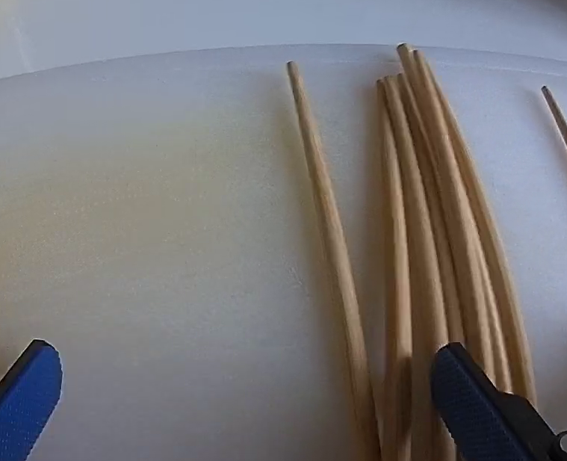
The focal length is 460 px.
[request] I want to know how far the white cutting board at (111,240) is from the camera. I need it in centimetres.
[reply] Looking through the camera, the white cutting board at (111,240) is about 13.8 cm away.
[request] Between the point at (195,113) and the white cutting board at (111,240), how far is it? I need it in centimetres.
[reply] The 3D distance between the white cutting board at (111,240) and the point at (195,113) comes to 6.0 cm.
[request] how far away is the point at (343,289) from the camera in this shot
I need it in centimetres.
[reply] The point at (343,289) has a depth from the camera of 13.4 cm.
